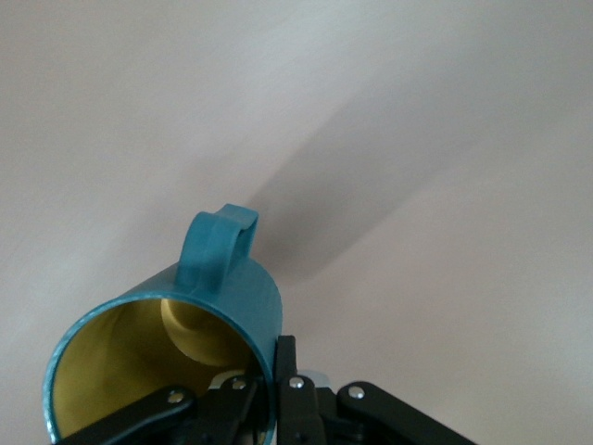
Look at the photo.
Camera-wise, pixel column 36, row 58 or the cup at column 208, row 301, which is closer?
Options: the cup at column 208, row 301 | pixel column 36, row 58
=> the cup at column 208, row 301
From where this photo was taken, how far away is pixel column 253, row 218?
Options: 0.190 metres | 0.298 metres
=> 0.190 metres
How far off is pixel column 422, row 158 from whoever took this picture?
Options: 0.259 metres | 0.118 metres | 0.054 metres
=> 0.259 metres
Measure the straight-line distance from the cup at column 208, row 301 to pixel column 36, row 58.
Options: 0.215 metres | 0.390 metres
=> 0.215 metres
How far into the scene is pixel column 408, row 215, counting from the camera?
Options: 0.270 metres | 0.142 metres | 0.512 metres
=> 0.270 metres
